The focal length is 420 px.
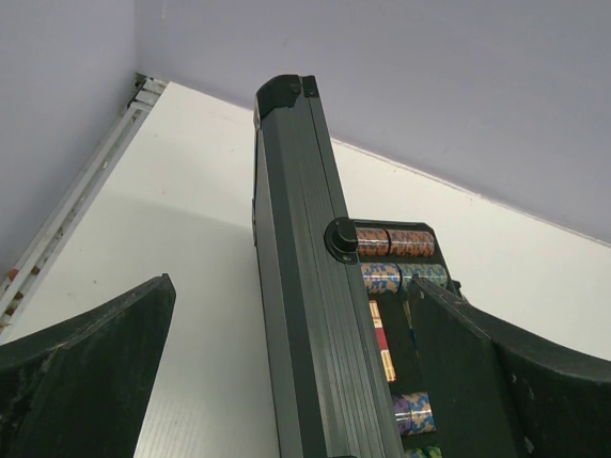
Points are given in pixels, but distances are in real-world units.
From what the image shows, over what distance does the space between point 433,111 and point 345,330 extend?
1.661 feet

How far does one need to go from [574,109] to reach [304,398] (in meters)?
0.61

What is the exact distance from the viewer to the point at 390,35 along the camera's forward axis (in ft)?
1.86

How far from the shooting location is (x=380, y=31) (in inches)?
22.19

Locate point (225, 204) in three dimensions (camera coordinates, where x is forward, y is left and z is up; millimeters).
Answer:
(564, 107, 33)

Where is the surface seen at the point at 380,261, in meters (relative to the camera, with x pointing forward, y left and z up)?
(0.516, -0.093, -0.040)

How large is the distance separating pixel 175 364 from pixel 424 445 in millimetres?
263

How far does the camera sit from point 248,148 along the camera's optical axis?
0.64 meters

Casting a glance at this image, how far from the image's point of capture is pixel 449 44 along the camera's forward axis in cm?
56.1

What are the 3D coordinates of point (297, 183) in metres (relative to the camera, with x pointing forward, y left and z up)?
(0.282, 0.005, 0.031)

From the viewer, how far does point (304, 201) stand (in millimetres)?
273

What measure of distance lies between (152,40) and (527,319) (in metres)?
0.70

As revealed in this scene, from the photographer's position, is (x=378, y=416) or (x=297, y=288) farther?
(x=297, y=288)

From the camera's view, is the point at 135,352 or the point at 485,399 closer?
the point at 485,399

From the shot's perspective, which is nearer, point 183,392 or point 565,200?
point 183,392

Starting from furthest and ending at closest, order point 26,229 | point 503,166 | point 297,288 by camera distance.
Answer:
point 503,166, point 26,229, point 297,288

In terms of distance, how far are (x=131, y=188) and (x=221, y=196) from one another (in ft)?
0.37

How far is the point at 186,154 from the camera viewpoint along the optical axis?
0.59 metres

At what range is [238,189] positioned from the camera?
1.920 ft

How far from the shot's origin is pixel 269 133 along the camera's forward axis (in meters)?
0.31

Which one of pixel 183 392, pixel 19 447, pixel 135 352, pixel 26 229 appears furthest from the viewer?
pixel 26 229

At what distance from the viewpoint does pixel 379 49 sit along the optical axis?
1.911 ft

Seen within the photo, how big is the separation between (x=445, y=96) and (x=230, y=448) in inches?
21.34
